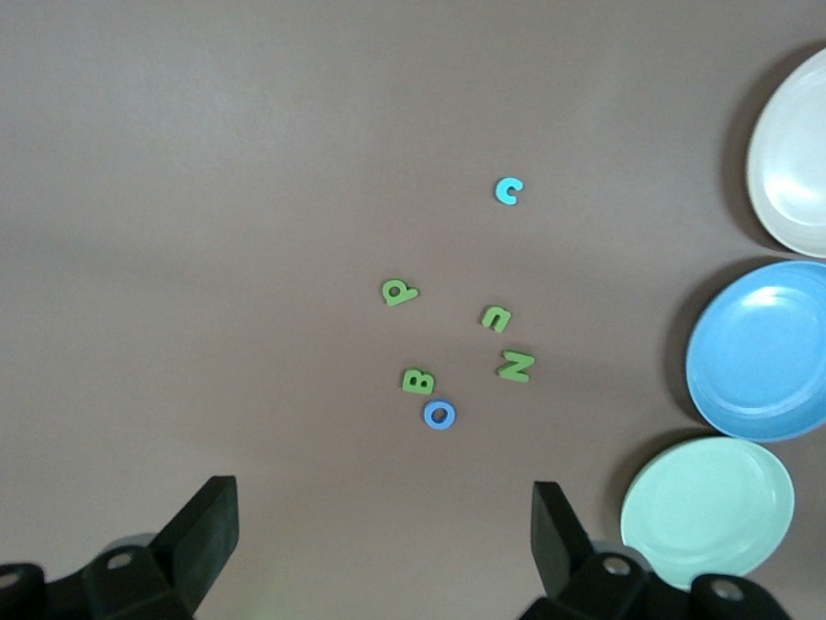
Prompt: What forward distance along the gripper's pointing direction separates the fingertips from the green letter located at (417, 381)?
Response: Around 36.2 cm to go.

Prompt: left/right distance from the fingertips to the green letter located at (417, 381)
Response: Best guess: 1.0 cm right.

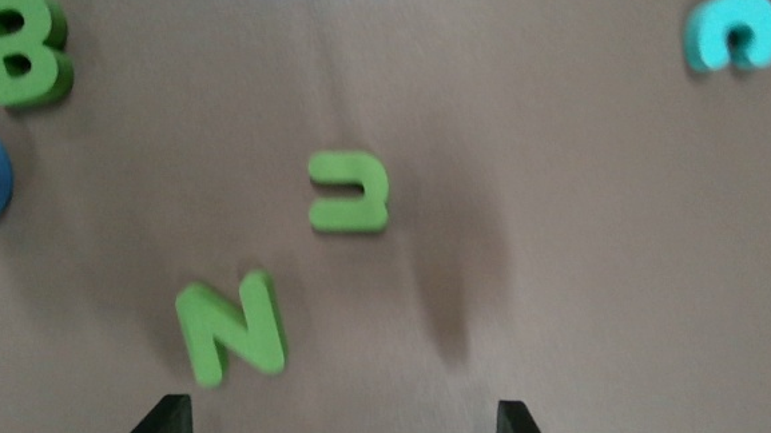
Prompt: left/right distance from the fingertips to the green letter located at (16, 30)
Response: Best guess: 9.7 cm left.

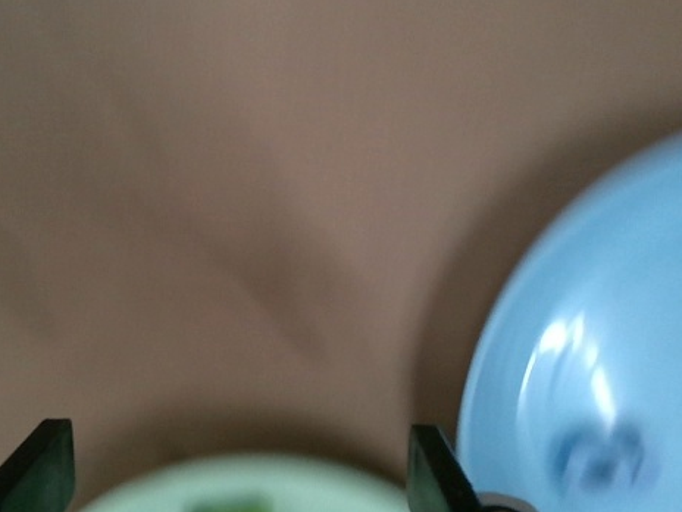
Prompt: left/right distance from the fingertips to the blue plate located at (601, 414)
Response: Best guess: 12.6 cm right.

